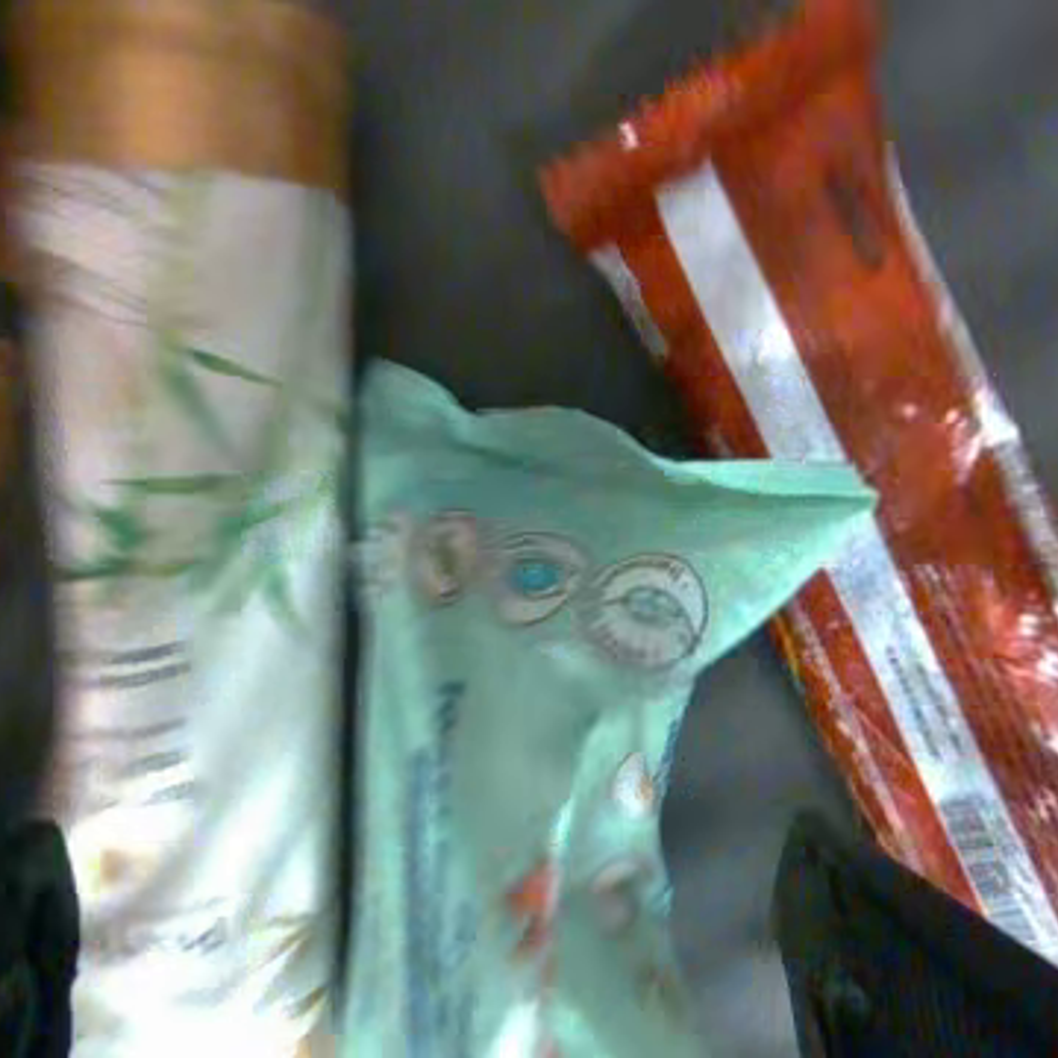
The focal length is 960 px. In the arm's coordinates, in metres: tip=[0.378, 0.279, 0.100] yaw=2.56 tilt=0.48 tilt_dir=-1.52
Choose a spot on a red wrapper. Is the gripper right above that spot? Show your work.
Red wrapper: pixel (933, 589)
Where the gripper would land: (491, 781)
Gap right in the image ≈ 0.056 m
Gap up in the image ≈ 0.024 m
Image right, in the arm's axes = (cos(yaw), sin(yaw)) = (cos(2.56), sin(2.56)) = (-0.836, 0.549)
Image up, in the arm's axes = (-sin(yaw), cos(yaw)) = (-0.549, -0.836)
Move = gap right × image right + gap up × image up = 0.056 × (-0.836, 0.549) + 0.024 × (-0.549, -0.836) = (-0.060, 0.011) m
Target = tip + move = (0.378, 0.279) + (-0.060, 0.011) = (0.318, 0.290) m
Distance to move = √((-0.060)² + 0.011²) = 0.061 m
Lined up (within 0.02 m)? 0.061 ≥ 0.02, so no
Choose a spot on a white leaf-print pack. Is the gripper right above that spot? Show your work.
White leaf-print pack: pixel (195, 504)
Where the gripper would land: (491, 781)
Gap right in the image ≈ -0.050 m
Gap up in the image ≈ 0.034 m
Image right, in the arm's axes = (cos(yaw), sin(yaw)) = (cos(2.56), sin(2.56)) = (-0.836, 0.549)
Image up, in the arm's axes = (-sin(yaw), cos(yaw)) = (-0.549, -0.836)
Move = gap right × image right + gap up × image up = -0.050 × (-0.836, 0.549) + 0.034 × (-0.549, -0.836) = (0.023, -0.056) m
Target = tip + move = (0.378, 0.279) + (0.023, -0.056) = (0.401, 0.223) m
Distance to move = √(0.023² + (-0.056)²) = 0.061 m
Lined up (within 0.02 m)? 0.061 ≥ 0.02, so no
